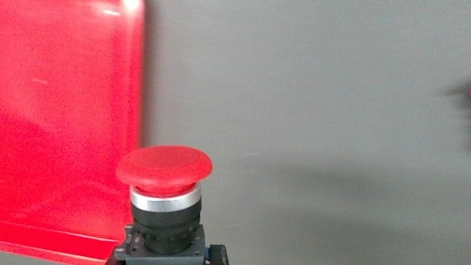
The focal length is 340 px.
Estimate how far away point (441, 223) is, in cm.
34.4
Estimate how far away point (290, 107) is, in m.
0.346
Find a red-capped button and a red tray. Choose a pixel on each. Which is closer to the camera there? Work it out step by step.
Red-capped button: at (160, 170), depth ≈ 12.9 cm
Red tray: at (27, 48), depth ≈ 38.4 cm
Comparison: 12.9 < 38.4
Closer: red-capped button
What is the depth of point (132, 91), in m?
0.359
